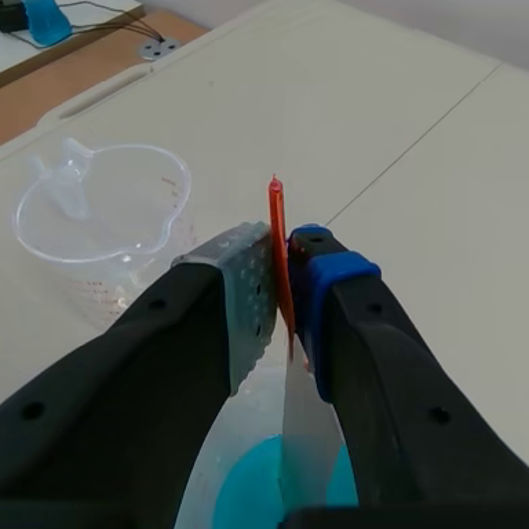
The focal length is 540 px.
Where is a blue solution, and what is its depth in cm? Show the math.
Pixel: (48, 25)
Edge pixels: (29, 23), (59, 8)
Span in the image = √((59 − 29)² + (23 − 8)²) = 34 px
Actual span ≈ 5.9 cm
Depth = focal length × actual span ÷ span in the image = 540 × 5.9 ÷ 34 = 93.7 cm
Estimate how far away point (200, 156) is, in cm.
44.6
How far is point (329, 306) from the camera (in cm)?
10.0
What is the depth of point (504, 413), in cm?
30.3
